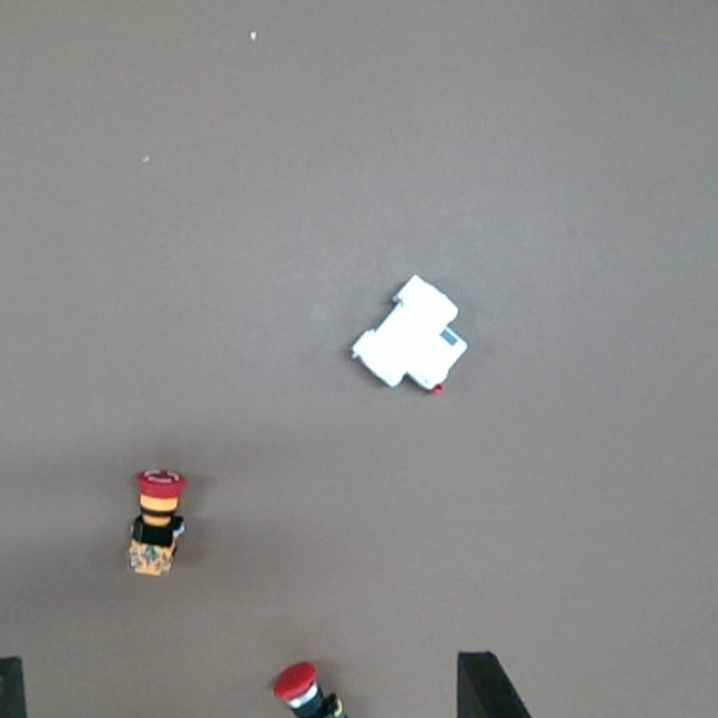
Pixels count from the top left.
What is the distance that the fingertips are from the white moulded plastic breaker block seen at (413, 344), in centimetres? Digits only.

41.8

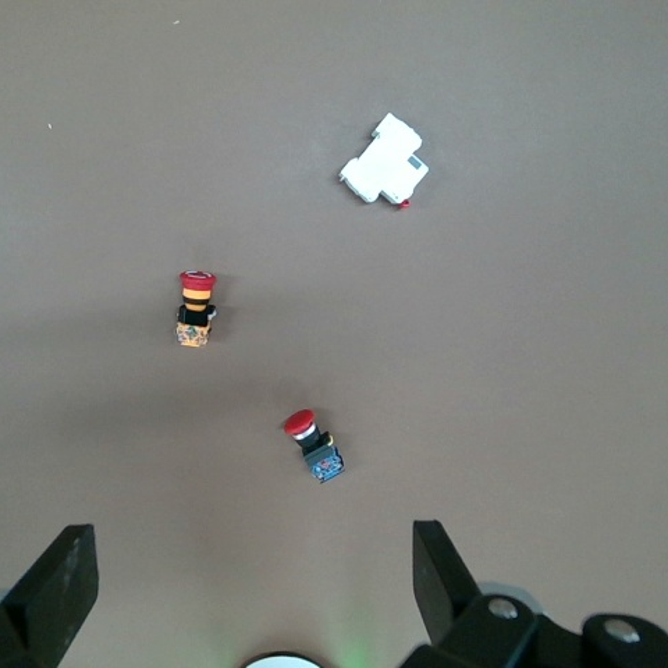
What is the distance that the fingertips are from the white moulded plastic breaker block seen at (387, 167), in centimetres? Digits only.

44.1

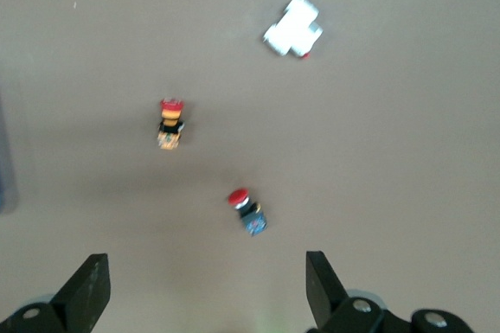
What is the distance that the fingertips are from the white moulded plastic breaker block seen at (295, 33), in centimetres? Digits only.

41.7

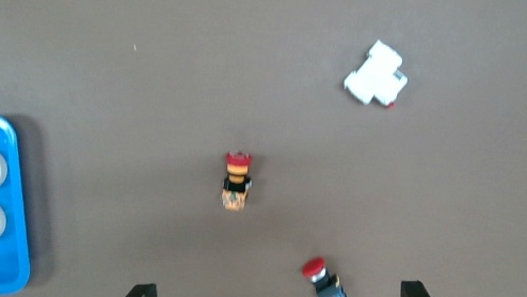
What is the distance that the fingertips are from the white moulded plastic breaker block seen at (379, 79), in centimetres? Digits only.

43.5

